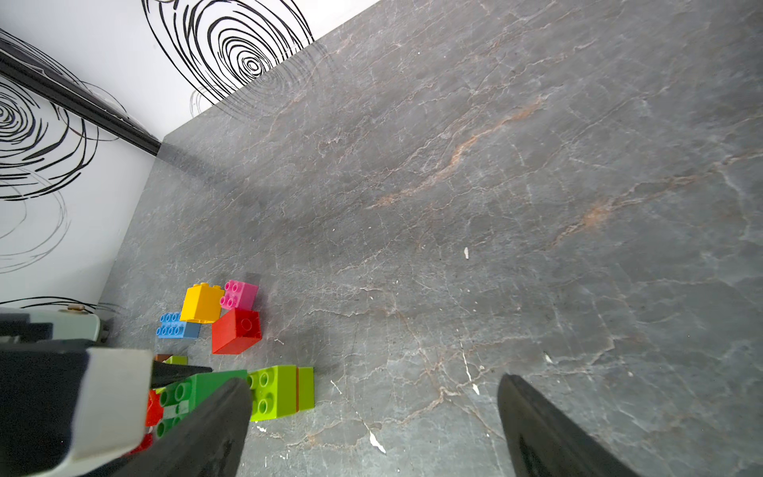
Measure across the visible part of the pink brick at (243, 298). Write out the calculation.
Actual size ≈ 3.6 cm
Edges: (225, 293), (254, 301)
Size in the image = √((254 − 225)² + (301 − 293)²) = 30 px
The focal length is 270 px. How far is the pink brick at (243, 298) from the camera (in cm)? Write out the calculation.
Distance = focal length × actual size / size in the image = 270 × 3.6 / 30 = 32.4 cm
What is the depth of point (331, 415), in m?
0.225
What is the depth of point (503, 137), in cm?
22.9
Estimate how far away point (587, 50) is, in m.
0.216
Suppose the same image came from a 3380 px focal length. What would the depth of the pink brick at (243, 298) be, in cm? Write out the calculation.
Distance = focal length × actual size / size in the image = 3380 × 3.6 / 30 = 405.6 cm
